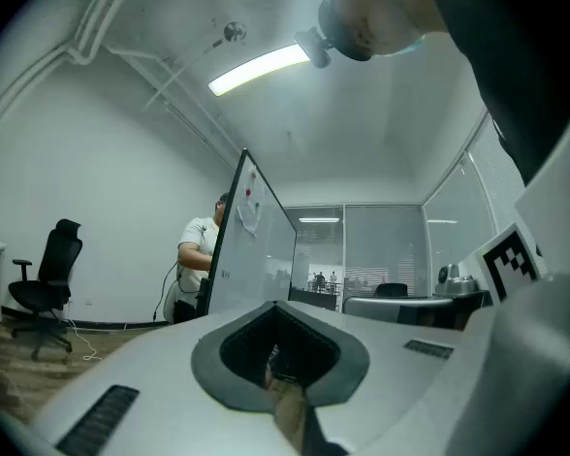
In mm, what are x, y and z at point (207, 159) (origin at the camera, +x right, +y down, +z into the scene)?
(-1468, -1327, 2447)

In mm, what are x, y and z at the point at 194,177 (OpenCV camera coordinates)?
(-1578, -902, 2218)

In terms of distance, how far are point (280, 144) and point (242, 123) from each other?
2.642ft

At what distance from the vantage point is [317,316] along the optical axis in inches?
3.03

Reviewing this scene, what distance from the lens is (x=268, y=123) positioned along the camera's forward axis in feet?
7.292

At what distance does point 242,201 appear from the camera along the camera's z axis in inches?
23.49

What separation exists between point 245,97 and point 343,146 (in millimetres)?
1882

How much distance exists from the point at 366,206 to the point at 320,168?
107.5 cm

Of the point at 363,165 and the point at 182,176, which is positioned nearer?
the point at 182,176

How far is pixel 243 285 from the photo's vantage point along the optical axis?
0.623 meters

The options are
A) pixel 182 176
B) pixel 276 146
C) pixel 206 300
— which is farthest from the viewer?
pixel 276 146

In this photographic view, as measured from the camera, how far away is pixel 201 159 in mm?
2310

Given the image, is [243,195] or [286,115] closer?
[243,195]

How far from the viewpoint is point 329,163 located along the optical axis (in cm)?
251.2

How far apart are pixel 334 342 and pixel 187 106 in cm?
297.1

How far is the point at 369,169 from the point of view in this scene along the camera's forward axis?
2.229 m

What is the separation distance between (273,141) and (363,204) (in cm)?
197.3

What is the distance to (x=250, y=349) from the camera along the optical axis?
0.066m

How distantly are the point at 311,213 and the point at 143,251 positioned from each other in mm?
2547

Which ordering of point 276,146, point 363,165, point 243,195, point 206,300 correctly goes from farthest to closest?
point 276,146, point 363,165, point 243,195, point 206,300

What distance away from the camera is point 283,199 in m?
2.597

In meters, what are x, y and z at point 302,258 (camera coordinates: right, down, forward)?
(0.272, 0.460, 2.165)
